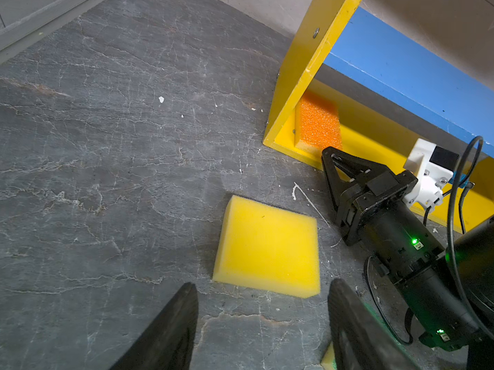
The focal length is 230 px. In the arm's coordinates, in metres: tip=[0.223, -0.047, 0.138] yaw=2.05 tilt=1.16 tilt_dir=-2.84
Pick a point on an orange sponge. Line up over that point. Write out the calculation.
Orange sponge: at (317, 114)
Where the gripper would land: (202, 330)
Offset right in the image: about 0.130 m
Offset up in the image: about 0.259 m
Image right, in the arm's axes = (cos(yaw), sin(yaw)) = (cos(2.05), sin(2.05)) = (-0.461, 0.887)
Image up, in the arm's axes = (-sin(yaw), cos(yaw)) = (-0.887, -0.461)
Move = offset right * image right + offset up * image up = 0.130 * (-0.461, 0.887) + 0.259 * (-0.887, -0.461) = (-0.290, -0.004) m
New position = tip + move = (0.223, -0.047) + (-0.290, -0.004) = (-0.067, -0.051) m
Length of the move = sqrt((-0.290)^2 + (-0.004)^2) = 0.290 m
Lined up before the move (within 0.02 m)? 0.290 >= 0.02, so no
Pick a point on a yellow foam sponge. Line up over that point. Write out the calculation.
Yellow foam sponge: at (268, 246)
Where the gripper would land: (202, 330)
Offset right in the image: about 0.048 m
Offset up in the image: about 0.061 m
Image right, in the arm's axes = (cos(yaw), sin(yaw)) = (cos(2.05), sin(2.05)) = (-0.461, 0.887)
Image up, in the arm's axes = (-sin(yaw), cos(yaw)) = (-0.887, -0.461)
Move = offset right * image right + offset up * image up = 0.048 * (-0.461, 0.887) + 0.061 * (-0.887, -0.461) = (-0.076, 0.014) m
New position = tip + move = (0.223, -0.047) + (-0.076, 0.014) = (0.147, -0.033) m
Length of the move = sqrt((-0.076)^2 + 0.014^2) = 0.077 m
Lined up before the move (within 0.02 m)? 0.077 >= 0.02, so no
